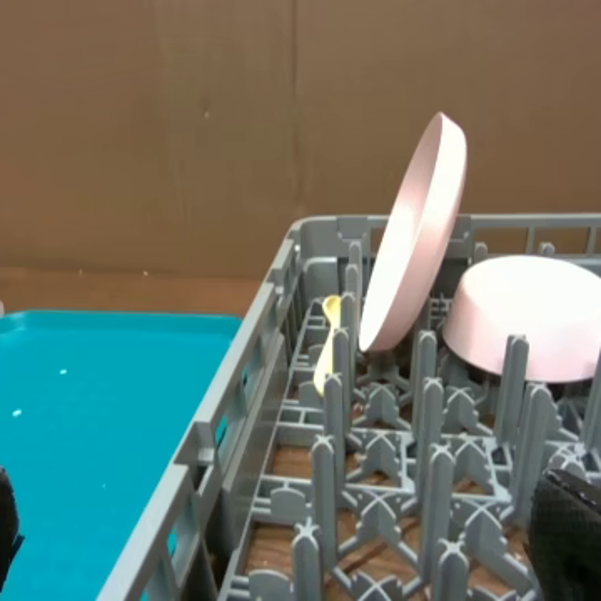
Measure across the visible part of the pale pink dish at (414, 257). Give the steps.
Actual span ≈ 16.0 cm
Opposite edges: (380, 350), (452, 122)
Span in pixels = √((452 − 380)² + (350 − 122)²) = 239 px
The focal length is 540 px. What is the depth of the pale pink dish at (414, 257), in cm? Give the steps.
Distance from the camera = focal length × actual span / span in pixels = 540 × 16.0 / 239 = 36.2 cm
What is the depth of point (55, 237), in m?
0.738
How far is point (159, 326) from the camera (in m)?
0.545
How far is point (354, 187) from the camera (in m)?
0.594
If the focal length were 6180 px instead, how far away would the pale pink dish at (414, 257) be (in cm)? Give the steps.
Distance from the camera = focal length × actual span / span in pixels = 6180 × 16.0 / 239 = 413.7 cm
